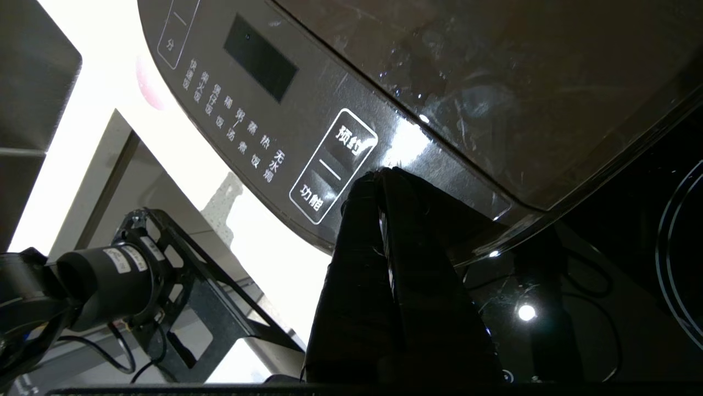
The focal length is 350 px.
Point column 518, row 288 appears at a camera distance of 26 cm.
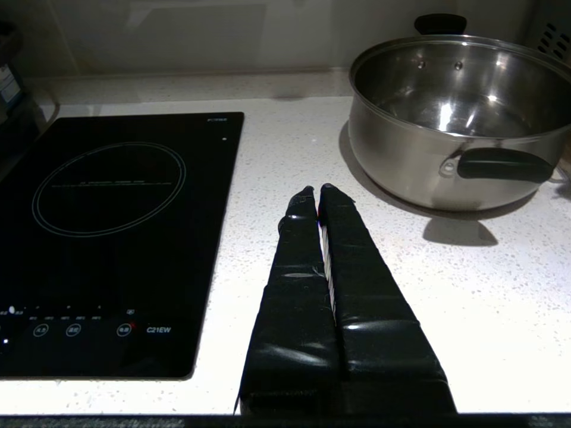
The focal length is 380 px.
Point column 429, row 204 appears at a camera distance of 37 cm.
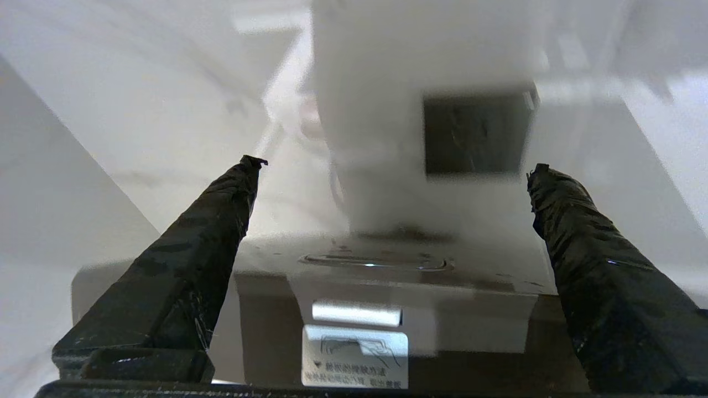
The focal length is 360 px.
Point column 654, row 74 appears at a camera distance of 25 cm.
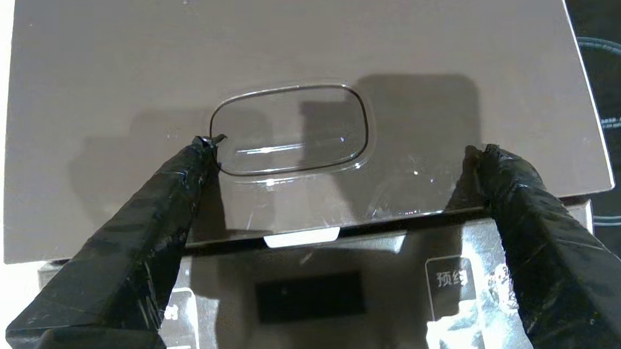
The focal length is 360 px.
Point column 334, row 93 appears at a camera distance of 14 cm.
